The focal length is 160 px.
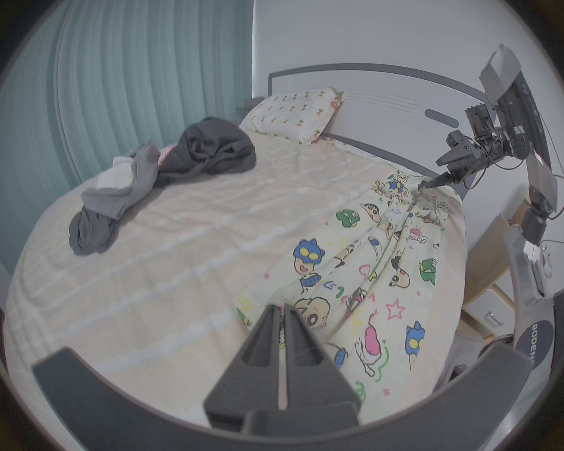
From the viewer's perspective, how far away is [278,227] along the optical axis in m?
0.261

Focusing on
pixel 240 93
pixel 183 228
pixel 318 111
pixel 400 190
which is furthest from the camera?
pixel 240 93

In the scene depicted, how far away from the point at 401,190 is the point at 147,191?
0.642m

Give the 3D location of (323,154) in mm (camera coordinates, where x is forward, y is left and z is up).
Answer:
(578, -165, 281)

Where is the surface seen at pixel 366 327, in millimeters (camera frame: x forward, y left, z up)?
(133, -89, -108)

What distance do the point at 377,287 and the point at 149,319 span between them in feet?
0.926

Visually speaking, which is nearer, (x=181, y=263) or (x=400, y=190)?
(x=181, y=263)

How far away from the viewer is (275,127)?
2.610 ft

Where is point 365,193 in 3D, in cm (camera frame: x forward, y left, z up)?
(35.1, -20.4, 7.9)

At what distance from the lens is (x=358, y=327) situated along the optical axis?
133mm

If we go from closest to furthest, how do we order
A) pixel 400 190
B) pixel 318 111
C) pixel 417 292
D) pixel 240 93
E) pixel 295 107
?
pixel 417 292 < pixel 400 190 < pixel 318 111 < pixel 295 107 < pixel 240 93

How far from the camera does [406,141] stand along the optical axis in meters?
0.549

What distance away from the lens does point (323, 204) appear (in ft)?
1.024

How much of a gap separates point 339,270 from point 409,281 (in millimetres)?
104

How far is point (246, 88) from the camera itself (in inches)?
47.08

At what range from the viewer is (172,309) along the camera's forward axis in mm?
152

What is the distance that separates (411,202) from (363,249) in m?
0.241

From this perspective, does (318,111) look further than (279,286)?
Yes

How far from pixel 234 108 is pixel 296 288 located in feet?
5.718

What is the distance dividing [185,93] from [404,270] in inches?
63.36

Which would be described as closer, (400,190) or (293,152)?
(400,190)

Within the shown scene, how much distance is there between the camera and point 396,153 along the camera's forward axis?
2.020 ft

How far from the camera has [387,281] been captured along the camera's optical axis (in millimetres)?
170
